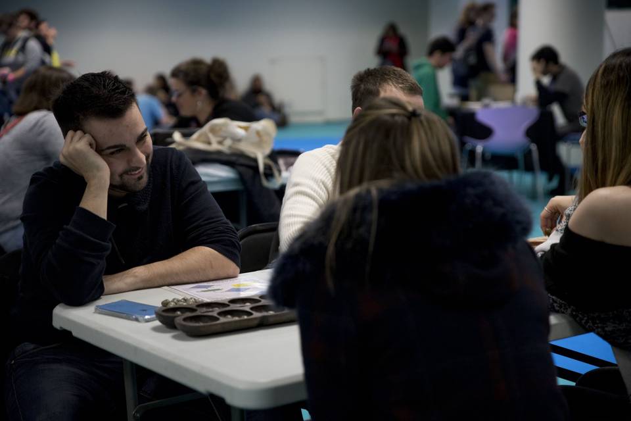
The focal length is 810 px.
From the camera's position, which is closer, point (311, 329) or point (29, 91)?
point (311, 329)

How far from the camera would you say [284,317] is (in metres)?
1.63

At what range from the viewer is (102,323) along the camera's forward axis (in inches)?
65.6

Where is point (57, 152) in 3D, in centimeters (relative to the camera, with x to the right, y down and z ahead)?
(-108, -24, 341)

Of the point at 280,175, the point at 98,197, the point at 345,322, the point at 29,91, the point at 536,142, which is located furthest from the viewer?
the point at 536,142

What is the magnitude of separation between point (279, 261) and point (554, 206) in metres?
1.27

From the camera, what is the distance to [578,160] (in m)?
9.28

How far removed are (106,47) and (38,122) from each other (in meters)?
13.2

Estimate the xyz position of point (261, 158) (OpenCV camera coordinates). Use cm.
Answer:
(-28, -27, 423)

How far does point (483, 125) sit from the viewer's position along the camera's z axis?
26.0 feet

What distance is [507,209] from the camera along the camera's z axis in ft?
3.92

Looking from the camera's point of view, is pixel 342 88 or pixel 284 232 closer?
pixel 284 232

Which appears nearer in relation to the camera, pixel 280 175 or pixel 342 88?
pixel 280 175

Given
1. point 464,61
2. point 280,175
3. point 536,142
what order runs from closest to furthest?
point 280,175 → point 536,142 → point 464,61

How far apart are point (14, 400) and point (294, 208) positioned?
847mm

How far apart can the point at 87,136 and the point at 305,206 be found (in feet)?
1.97

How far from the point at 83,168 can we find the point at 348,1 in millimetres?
16695

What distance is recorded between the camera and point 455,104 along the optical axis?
1037 cm

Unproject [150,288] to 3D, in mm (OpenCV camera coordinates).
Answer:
(-409, 193, 2014)

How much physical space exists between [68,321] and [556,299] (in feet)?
3.44

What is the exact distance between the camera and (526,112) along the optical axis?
7.65m

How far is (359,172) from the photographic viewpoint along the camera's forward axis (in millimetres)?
1231

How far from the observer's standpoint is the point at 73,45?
15641 mm
